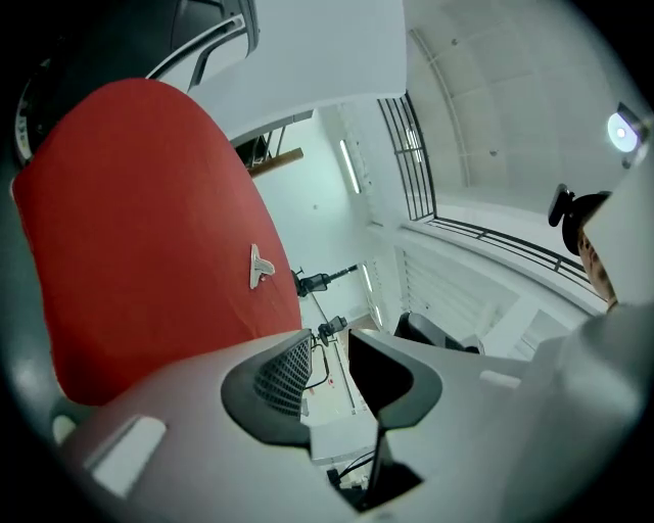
> What's the range from the camera to the spot at (206, 275)?
Depth: 0.25 m.
> Estimate the distance between the camera and the spot at (387, 279).
It's about 4.44 m away.
> Depth estimate for the spot at (437, 311), please.
I'd say 2.51 m.
> From this vantage point, how far off is the clip near (259, 267)?
0.44 m or so.
